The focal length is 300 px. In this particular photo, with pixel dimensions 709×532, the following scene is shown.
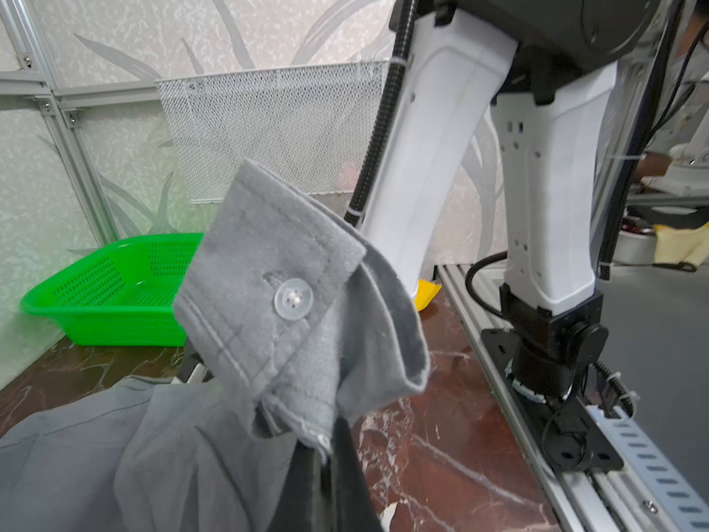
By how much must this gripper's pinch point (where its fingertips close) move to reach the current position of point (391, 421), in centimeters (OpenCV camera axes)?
(5.1, 12.5, 27.2)

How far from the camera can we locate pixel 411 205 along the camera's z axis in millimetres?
198

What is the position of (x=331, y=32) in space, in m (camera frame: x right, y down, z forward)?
(-0.040, -0.367, 0.497)

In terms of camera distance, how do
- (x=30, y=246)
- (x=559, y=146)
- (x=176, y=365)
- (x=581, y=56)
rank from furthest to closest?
1. (x=30, y=246)
2. (x=176, y=365)
3. (x=559, y=146)
4. (x=581, y=56)

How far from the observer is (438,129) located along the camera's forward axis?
0.183 metres

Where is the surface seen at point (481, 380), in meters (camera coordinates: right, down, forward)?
(0.170, 0.144, 0.419)

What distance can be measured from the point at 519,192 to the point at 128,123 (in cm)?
66.9

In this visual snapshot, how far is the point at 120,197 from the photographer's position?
603 millimetres

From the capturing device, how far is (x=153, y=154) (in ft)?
1.868

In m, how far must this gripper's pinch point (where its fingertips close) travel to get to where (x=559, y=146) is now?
0.232

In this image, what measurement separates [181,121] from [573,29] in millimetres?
556

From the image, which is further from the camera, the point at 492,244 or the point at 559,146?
the point at 492,244

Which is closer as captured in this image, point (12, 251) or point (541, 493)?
point (541, 493)

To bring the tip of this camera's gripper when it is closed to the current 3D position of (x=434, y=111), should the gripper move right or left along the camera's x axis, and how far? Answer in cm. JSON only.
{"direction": "right", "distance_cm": 5.4}

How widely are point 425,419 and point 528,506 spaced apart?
0.375 feet

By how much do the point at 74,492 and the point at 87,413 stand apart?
0.231 ft

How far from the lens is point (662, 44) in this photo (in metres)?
0.478

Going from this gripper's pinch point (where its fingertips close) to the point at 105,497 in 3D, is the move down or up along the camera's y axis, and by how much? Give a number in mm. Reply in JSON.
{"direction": "down", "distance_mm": 163}

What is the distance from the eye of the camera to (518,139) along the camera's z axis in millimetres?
235

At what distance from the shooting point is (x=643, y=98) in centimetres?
51.9

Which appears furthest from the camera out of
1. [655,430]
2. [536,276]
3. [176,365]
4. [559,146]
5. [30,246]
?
[30,246]

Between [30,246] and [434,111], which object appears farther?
[30,246]

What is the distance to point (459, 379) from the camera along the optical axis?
42.0 cm

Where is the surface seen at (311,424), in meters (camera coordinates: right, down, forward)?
(-0.012, 0.039, 0.078)

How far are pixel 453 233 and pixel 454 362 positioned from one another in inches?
11.73

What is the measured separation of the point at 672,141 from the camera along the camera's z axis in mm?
995

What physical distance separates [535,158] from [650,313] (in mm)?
489
